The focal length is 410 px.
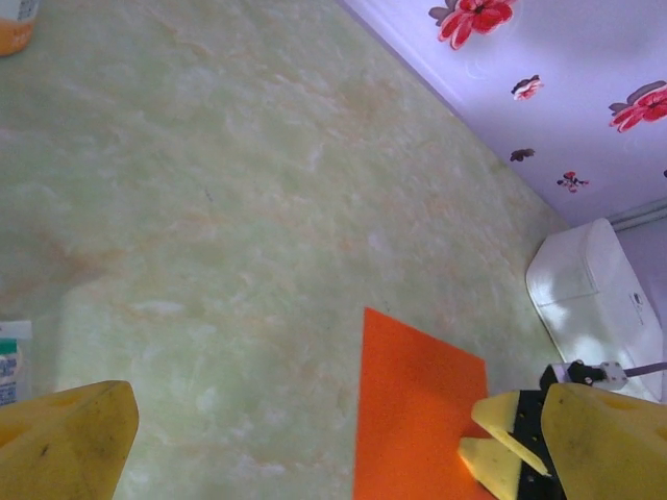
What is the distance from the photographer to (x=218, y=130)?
1.032 ft

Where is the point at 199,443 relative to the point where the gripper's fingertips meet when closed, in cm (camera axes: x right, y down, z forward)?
(-7.8, 8.1, 13.7)

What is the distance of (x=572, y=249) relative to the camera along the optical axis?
1.975 feet

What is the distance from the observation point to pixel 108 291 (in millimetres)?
226

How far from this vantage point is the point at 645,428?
69 millimetres

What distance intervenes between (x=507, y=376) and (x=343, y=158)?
0.33 metres

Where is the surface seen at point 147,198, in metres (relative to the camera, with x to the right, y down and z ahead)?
(-0.118, -0.033, 0.259)

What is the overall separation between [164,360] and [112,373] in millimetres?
28

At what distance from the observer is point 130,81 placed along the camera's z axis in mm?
277

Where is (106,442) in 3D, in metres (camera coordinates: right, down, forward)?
(-0.047, 0.040, 0.084)

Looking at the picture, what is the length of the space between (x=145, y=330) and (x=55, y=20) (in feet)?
0.67

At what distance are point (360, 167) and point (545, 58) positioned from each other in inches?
14.15

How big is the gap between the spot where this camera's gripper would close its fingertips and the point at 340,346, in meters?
0.24

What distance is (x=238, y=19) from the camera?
37.1 cm

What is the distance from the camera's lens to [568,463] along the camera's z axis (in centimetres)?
8.5

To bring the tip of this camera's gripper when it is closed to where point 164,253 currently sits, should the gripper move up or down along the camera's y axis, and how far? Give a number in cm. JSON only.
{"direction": "up", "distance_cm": 2.7}

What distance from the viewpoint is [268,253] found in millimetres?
309

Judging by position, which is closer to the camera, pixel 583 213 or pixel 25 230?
pixel 25 230

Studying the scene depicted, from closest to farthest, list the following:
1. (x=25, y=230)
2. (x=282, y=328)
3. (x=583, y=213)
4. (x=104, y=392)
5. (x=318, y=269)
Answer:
(x=104, y=392) < (x=25, y=230) < (x=282, y=328) < (x=318, y=269) < (x=583, y=213)

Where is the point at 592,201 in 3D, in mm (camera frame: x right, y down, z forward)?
(530, -99, 831)

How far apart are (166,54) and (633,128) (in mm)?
717

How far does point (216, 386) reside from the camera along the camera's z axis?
0.25m

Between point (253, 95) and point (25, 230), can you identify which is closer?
point (25, 230)

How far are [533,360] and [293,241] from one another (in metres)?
0.41

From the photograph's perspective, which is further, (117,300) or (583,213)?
(583,213)

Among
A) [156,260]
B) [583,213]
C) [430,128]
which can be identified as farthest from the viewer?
[583,213]

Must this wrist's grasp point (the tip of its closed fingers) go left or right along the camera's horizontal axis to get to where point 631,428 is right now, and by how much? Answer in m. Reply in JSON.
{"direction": "right", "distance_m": 0.049}
